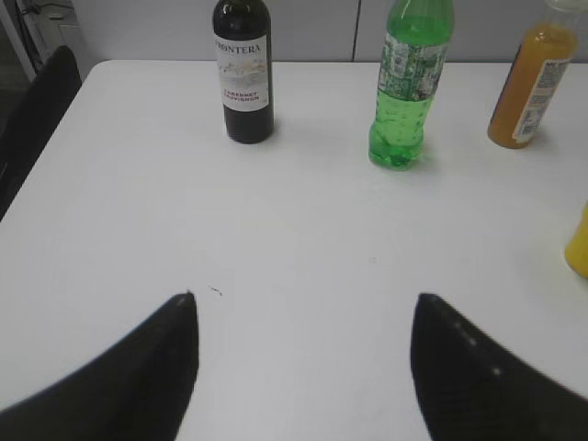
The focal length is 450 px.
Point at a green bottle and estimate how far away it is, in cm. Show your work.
Location: (401, 92)
Edges: (379, 77), (436, 86)
Span in the image = sqrt((436 - 379)^2 + (86 - 77)^2) = 58 px
Actual span ≈ 5.6 cm
Depth = focal length * actual span / span in the image = 450 * 5.6 / 58 = 43.4 cm
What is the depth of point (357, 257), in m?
0.431
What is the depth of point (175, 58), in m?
0.681
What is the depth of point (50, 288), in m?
0.399
